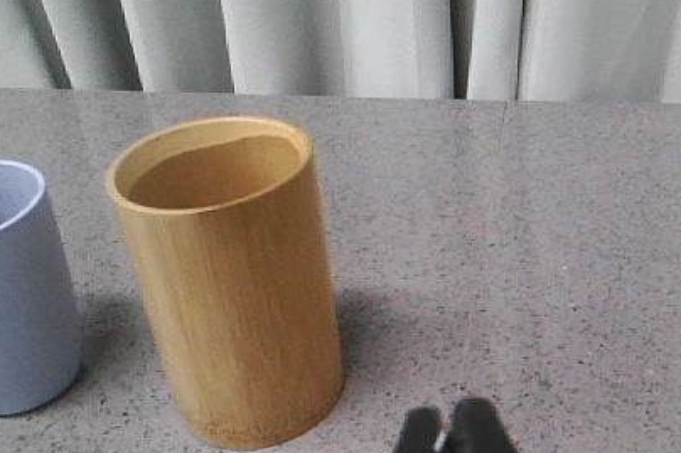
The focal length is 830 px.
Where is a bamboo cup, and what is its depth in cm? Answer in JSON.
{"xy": [241, 213], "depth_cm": 30.9}
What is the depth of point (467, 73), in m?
0.686
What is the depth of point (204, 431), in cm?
37.5
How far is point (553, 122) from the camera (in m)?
0.641
